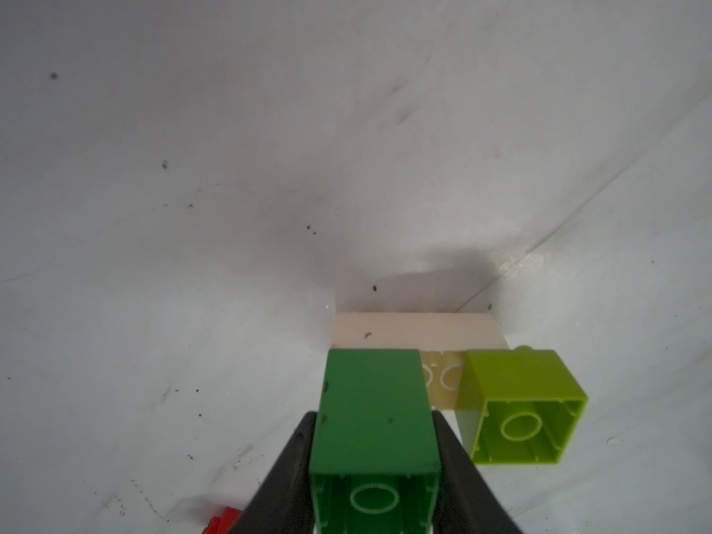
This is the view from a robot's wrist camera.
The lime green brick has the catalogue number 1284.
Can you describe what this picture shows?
A gripper holds a green toy brick above a scuffed pale surface, with lime green and cream bricks beside it and a bit of red at the bottom edge.
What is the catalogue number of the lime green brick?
The lime green brick's catalogue number is 1284.
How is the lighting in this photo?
Dim and uneven
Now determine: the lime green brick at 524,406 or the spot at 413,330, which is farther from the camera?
the spot at 413,330
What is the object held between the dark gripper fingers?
It is a green plastic toy building brick.
